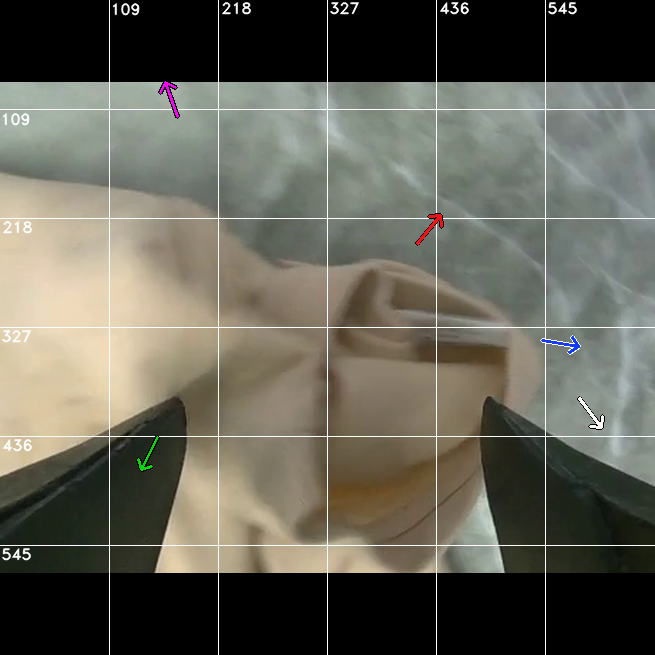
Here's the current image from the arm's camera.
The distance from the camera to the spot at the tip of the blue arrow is 200mm.
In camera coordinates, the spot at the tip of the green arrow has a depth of 119mm.
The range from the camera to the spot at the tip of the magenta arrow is 208mm.
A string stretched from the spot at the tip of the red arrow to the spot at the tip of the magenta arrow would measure 111mm.
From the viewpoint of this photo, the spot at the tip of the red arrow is 200mm away.
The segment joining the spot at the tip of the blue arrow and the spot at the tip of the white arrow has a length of 33mm.
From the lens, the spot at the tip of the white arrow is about 204mm away.
